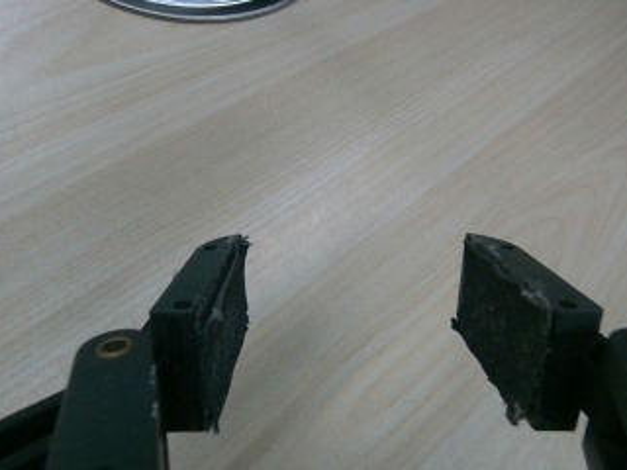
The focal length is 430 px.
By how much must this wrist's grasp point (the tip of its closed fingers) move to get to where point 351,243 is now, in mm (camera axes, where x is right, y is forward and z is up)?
(3, 48, 3)

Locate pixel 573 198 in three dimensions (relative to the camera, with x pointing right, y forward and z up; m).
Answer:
(0.121, 0.196, 0.017)

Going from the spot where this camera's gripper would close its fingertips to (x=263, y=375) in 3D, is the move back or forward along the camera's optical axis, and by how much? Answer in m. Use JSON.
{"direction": "forward", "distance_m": 0.020}

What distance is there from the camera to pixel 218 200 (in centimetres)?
15.7

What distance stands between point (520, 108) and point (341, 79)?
0.10 m

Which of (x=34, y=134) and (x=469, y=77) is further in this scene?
(x=469, y=77)

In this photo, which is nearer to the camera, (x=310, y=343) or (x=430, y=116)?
(x=310, y=343)

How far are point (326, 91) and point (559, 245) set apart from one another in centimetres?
12.3

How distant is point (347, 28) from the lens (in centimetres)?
21.7

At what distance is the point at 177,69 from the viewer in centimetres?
18.1

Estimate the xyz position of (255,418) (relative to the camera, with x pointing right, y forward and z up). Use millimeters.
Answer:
(-17, 127, -55)

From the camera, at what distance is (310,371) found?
137 mm

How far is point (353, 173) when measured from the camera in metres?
0.18

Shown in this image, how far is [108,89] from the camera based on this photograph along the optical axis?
16.9 cm

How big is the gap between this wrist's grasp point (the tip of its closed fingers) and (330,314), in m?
0.04

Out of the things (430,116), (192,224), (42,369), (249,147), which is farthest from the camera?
(430,116)

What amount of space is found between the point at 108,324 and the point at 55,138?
0.243 ft

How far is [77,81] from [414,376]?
0.17m

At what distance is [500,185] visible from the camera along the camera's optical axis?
190mm

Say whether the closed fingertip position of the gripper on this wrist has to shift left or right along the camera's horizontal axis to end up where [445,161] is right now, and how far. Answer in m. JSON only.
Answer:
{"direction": "right", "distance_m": 0.048}

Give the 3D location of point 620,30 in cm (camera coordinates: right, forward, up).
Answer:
(20.3, 27.5, 13.5)

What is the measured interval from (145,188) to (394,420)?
11.6cm

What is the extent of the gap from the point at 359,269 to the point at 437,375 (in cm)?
4.5

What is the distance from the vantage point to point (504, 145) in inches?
7.97

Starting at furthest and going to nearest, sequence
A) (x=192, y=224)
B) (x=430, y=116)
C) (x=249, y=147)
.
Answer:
(x=430, y=116) > (x=249, y=147) > (x=192, y=224)

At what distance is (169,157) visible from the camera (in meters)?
0.16

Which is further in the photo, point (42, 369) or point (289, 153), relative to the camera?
point (289, 153)
